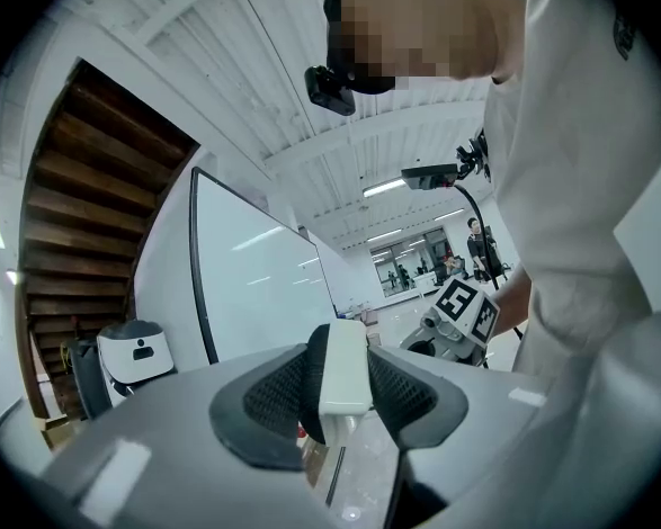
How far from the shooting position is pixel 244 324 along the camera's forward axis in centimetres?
44.6

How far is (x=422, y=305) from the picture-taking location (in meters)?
4.13

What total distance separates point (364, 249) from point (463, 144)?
3.48 meters

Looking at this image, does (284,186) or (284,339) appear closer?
(284,339)

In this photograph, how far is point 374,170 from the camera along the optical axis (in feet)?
7.74

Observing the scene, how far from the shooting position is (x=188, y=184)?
1.19 m

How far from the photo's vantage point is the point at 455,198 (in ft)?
12.40

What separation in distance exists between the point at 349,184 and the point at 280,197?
4.024ft

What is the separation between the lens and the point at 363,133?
143.3 cm

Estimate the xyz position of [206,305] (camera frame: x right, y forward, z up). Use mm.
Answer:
(-290, 345, -97)

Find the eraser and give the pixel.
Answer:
[342,367]

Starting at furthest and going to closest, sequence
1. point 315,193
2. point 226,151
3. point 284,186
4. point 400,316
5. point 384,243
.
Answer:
point 384,243, point 400,316, point 315,193, point 284,186, point 226,151

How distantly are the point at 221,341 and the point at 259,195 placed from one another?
2071mm

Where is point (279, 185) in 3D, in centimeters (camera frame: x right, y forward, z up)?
(-61.5, 190.6, 95.9)

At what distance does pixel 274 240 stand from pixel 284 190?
1.50 m

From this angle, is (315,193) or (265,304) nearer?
(265,304)

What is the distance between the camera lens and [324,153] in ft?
6.04

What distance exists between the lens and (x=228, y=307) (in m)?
0.41
